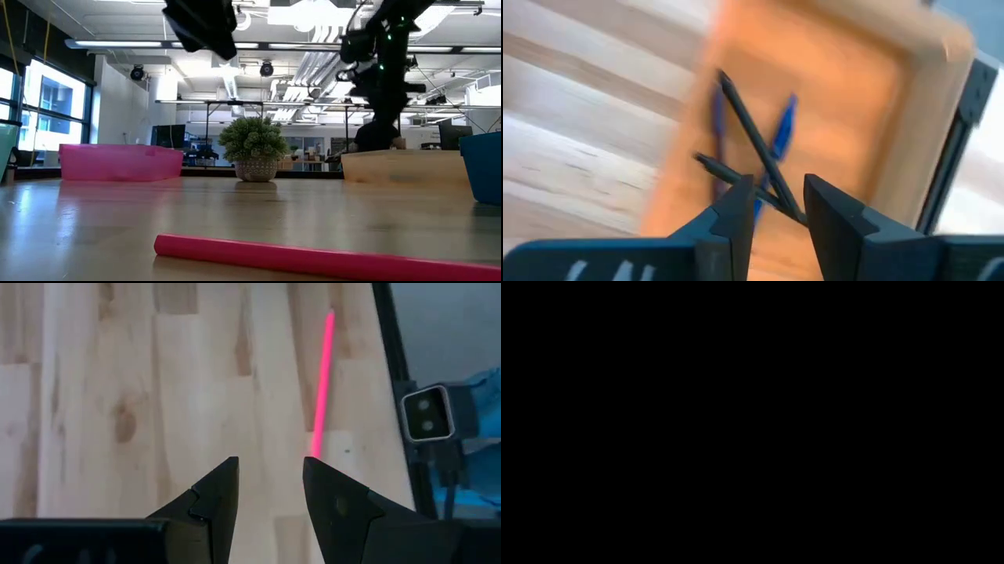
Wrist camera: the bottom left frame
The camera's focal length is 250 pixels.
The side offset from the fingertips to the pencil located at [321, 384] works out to 0.054 meters to the right.
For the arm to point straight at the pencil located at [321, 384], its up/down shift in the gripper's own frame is 0.010 meters up.
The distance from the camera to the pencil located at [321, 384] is 0.239 meters.
